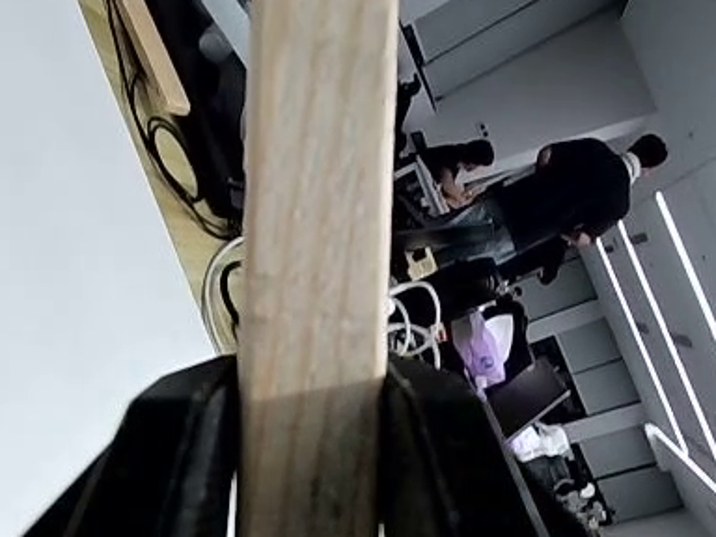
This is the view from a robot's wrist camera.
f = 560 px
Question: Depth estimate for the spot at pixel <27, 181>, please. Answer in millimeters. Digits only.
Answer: 290

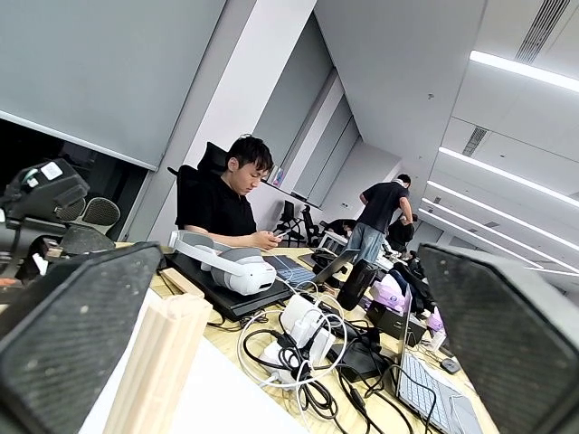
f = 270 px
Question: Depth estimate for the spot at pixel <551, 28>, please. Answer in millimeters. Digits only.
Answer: 1711

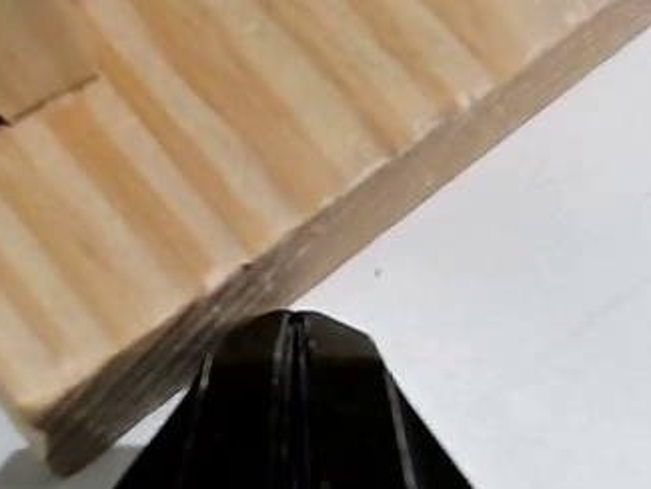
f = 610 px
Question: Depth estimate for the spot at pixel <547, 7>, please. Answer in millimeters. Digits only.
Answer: 118

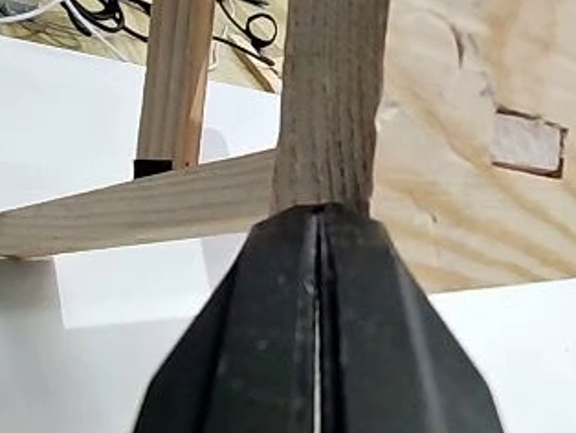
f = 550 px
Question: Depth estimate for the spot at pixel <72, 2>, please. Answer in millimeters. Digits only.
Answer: 476

